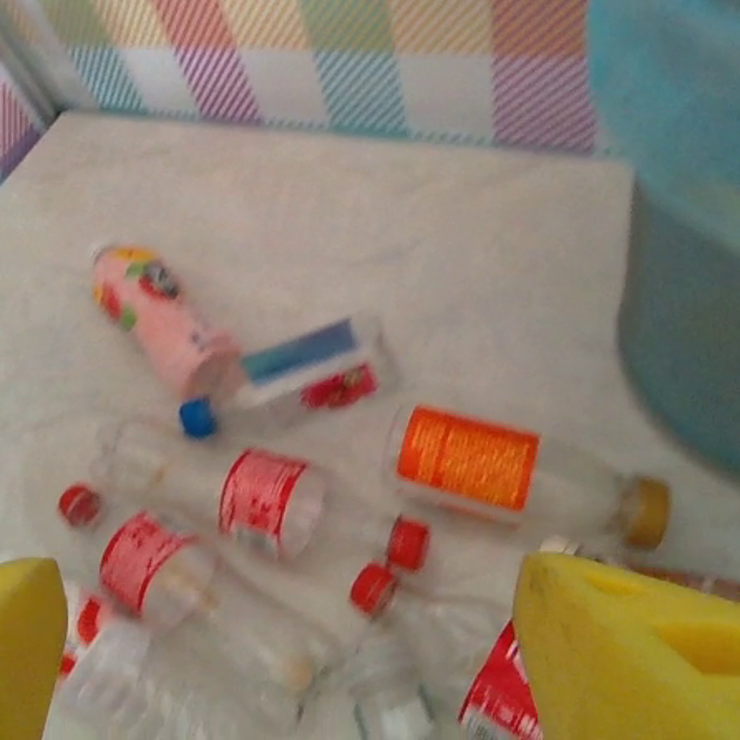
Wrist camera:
For alignment with the gripper, which side of the frame should the bottle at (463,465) be shifted toward?
Answer: left
which way does the red cap at (375,583) move in the image to get to the bottle, up or down?
Answer: up
Relative to the red cap at (375,583), is the gripper positioned on the left or the right in this image?
Answer: left
